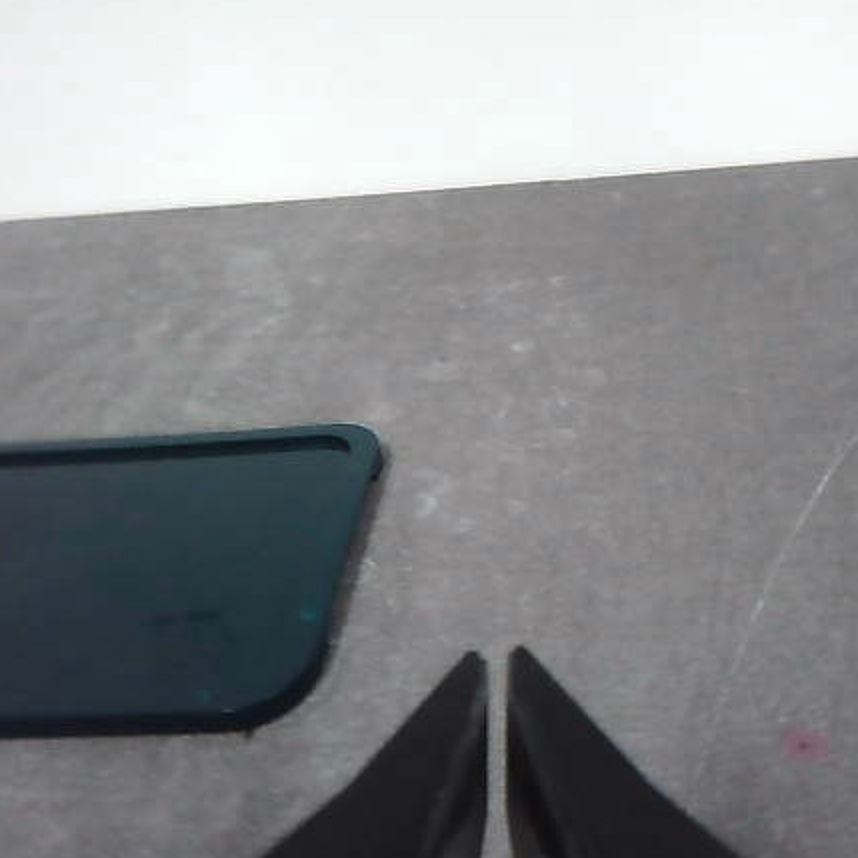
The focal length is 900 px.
Operator: What advance is still needed to bring the fingertips level with the plate @ (79,577)? A rough figure will do.
Robot: Looks like 19 cm.
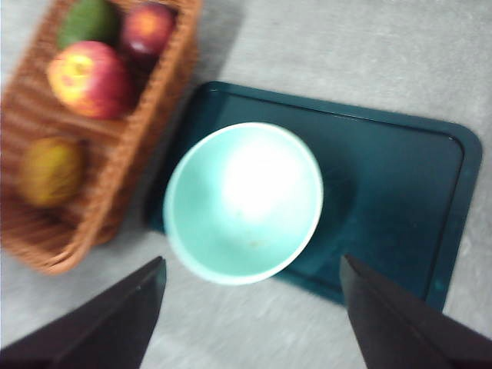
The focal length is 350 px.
Operator: What advance is still needed to bring the fingertips level with the green fruit @ (91,19)? A rough figure will do.
Robot: Looks like 28 cm.
